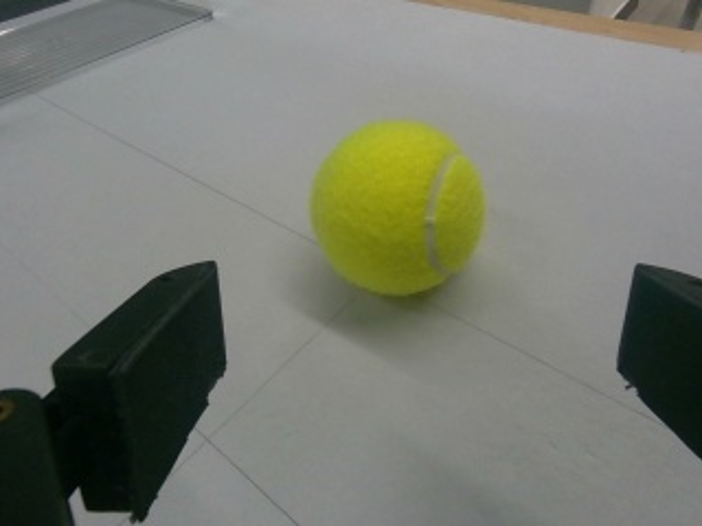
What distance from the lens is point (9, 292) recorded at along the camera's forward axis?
225 millimetres

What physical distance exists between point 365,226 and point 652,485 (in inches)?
4.67

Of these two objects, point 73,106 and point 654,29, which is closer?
point 73,106

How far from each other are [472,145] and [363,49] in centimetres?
16.5

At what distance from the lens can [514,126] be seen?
28.3 cm

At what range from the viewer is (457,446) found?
15.3 centimetres

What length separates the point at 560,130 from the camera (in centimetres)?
27.4

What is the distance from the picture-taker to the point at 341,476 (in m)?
0.151

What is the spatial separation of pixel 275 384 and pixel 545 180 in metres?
0.170

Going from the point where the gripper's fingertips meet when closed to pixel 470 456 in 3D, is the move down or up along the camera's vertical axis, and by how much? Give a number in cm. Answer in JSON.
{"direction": "down", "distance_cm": 5.5}

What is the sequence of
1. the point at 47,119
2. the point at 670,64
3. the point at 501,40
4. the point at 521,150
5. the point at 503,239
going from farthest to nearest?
the point at 501,40
the point at 47,119
the point at 670,64
the point at 521,150
the point at 503,239

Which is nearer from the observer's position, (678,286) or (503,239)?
(678,286)

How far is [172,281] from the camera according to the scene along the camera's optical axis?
0.284ft

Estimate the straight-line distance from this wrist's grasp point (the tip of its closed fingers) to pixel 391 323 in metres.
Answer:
0.080

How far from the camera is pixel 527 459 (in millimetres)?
147

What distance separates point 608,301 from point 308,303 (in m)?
0.122

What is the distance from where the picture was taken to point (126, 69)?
394 millimetres

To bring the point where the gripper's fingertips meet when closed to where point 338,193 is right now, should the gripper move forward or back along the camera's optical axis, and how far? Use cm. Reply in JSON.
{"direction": "forward", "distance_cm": 5.2}

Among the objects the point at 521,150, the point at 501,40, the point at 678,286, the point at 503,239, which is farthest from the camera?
the point at 501,40

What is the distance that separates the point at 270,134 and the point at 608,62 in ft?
0.802

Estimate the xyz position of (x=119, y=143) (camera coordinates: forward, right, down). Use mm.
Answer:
(311, -147, -76)

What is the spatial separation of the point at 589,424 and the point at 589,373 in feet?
0.065

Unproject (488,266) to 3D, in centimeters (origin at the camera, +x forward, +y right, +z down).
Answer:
(20.6, 6.0, 0.1)

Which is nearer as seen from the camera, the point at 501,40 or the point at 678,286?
the point at 678,286

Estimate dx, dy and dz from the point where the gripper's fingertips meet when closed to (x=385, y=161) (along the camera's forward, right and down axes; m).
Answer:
(0.048, -0.003, -0.041)

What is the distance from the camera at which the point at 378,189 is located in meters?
0.157

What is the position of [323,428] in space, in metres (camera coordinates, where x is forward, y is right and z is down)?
(0.163, -0.009, 0.056)
